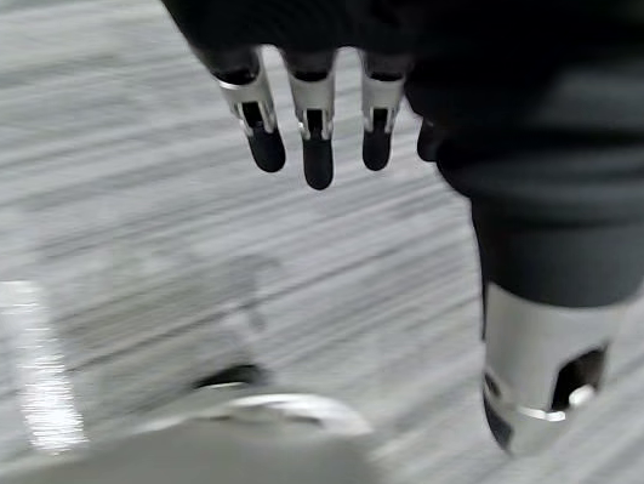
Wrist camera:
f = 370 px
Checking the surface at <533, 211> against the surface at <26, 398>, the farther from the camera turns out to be the surface at <26, 398>.
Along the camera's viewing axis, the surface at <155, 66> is 0.602 m out.
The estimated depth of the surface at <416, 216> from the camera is 0.642 m.
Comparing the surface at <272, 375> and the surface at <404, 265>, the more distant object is the surface at <404, 265>.
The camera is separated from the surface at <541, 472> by 0.613 m.
